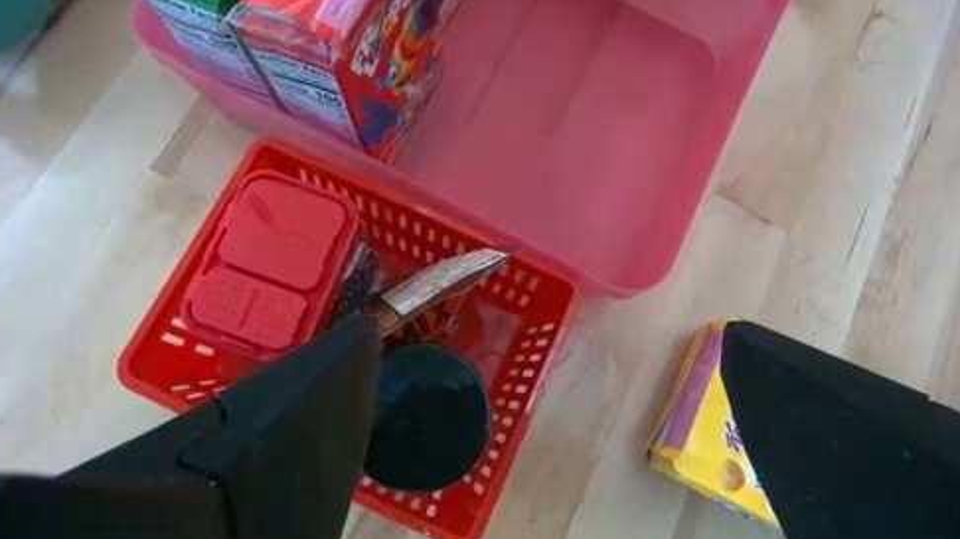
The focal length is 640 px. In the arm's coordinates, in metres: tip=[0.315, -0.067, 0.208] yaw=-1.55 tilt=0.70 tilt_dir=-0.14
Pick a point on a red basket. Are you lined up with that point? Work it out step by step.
Red basket: at (510, 297)
Where the gripper would land if lowered straight down: (490, 393)
Offset right in the image ≈ 0.021 m
Offset up in the image ≈ 0.054 m
Image right, in the arm's axes = (cos(yaw), sin(yaw)) = (cos(-1.55), sin(-1.55)) = (0.021, -1.000)
Image up, in the arm's axes = (-sin(yaw), cos(yaw)) = (1.000, 0.021)
Move = offset right · image right + offset up · image up = 0.021 · (0.021, -1.000) + 0.054 · (1.000, 0.021) = (0.054, -0.020) m
New position = tip + move = (0.315, -0.067) + (0.054, -0.020) = (0.369, -0.087) m
Length of the move = √(0.054² + (-0.020)²) = 0.058 m
Lined up (within 0.02 m)? 0.058 ≥ 0.02, so no
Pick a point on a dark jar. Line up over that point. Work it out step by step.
Dark jar: at (421, 425)
Where the gripper would land if lowered straight down: (490, 393)
Offset right in the image ≈ -0.020 m
Offset up in the image ≈ -0.009 m
Image right, in the arm's axes = (cos(yaw), sin(yaw)) = (cos(-1.55), sin(-1.55)) = (0.021, -1.000)
Image up, in the arm's axes = (-sin(yaw), cos(yaw)) = (1.000, 0.021)
Move = offset right · image right + offset up · image up = -0.020 · (0.021, -1.000) + (-0.009) · (1.000, 0.021) = (-0.009, 0.020) m
New position = tip + move = (0.315, -0.067) + (-0.009, 0.020) = (0.306, -0.047) m
Length of the move = √((-0.009)² + 0.020²) = 0.022 m
Lined up to begin with (within 0.02 m)? 0.022 ≥ 0.02, so no
